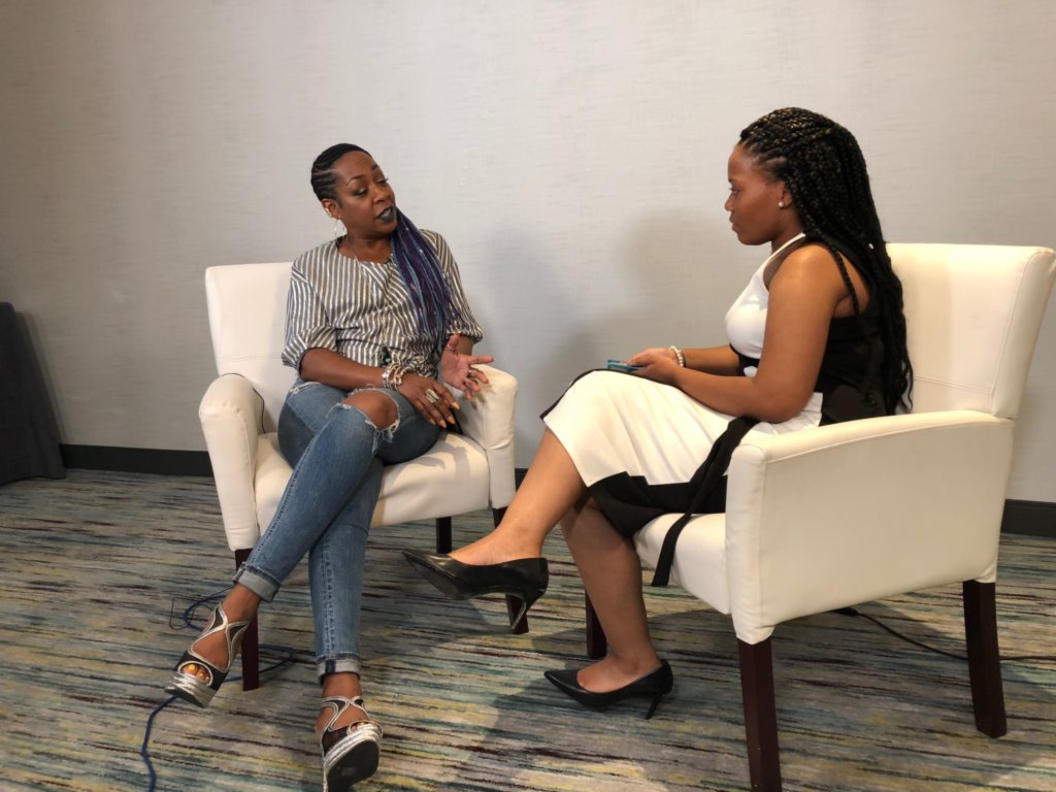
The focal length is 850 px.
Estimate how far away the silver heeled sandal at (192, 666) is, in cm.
163.0
